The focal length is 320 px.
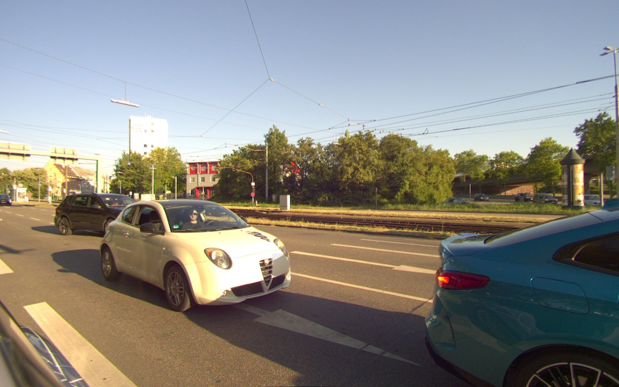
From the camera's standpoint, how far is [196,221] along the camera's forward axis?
238 inches

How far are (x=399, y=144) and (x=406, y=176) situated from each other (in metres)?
4.70

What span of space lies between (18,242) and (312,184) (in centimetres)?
4273

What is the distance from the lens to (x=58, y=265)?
714 cm

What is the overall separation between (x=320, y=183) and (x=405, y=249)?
43.4 metres

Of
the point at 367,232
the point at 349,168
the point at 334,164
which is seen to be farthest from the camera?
the point at 334,164

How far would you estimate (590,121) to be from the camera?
5924 centimetres

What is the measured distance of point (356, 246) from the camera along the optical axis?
942 cm

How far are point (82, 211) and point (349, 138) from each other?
40.1m

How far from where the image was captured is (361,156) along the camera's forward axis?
156 ft

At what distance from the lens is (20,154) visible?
32698 millimetres

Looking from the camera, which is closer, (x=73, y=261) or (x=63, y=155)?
(x=73, y=261)

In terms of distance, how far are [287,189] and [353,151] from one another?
2045cm

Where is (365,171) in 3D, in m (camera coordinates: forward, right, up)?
(46.87, 8.89, 2.98)

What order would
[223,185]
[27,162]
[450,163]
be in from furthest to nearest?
[223,185] → [450,163] → [27,162]

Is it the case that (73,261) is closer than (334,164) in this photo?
Yes

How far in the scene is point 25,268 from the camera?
6873 millimetres

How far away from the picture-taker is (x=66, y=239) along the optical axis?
11.7 meters

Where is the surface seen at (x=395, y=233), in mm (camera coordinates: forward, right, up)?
(12337, 3488, -1548)

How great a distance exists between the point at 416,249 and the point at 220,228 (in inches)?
246

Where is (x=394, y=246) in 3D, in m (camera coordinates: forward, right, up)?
(9.80, 2.74, -1.59)

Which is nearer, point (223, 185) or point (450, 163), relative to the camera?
point (450, 163)

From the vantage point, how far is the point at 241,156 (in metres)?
64.9
